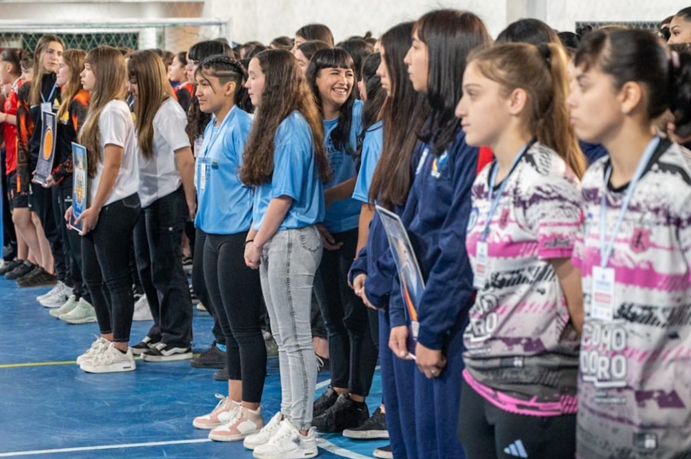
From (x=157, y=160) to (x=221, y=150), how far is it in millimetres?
1513

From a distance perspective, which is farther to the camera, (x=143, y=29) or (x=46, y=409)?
(x=143, y=29)

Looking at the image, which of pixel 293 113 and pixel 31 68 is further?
pixel 31 68

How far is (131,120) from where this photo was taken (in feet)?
20.6

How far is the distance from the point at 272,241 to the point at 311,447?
91 cm

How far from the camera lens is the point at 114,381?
6284 millimetres

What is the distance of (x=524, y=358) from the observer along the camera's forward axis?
104 inches

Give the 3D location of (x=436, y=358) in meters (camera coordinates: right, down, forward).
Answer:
(0.24, 0.34, 3.07)

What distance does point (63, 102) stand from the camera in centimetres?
718

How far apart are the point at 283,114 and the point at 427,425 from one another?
1.87 meters

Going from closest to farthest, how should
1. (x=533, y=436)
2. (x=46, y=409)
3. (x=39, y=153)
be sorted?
1. (x=533, y=436)
2. (x=46, y=409)
3. (x=39, y=153)

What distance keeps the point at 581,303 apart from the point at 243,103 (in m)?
3.28

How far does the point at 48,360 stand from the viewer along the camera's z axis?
6.74 metres

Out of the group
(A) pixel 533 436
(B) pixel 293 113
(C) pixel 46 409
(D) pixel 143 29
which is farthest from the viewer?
(D) pixel 143 29

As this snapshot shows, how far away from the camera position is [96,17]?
16398 millimetres

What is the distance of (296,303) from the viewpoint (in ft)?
15.8

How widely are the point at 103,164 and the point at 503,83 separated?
3.80 metres

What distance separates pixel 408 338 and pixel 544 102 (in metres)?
0.92

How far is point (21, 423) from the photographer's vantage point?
5458 mm

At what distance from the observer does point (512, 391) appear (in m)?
2.65

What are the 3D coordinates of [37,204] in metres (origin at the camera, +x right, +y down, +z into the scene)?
(-2.20, -0.18, 8.26)

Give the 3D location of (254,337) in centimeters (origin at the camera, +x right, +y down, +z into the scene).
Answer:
(-39, 47, 503)

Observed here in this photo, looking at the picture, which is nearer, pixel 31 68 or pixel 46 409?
pixel 46 409
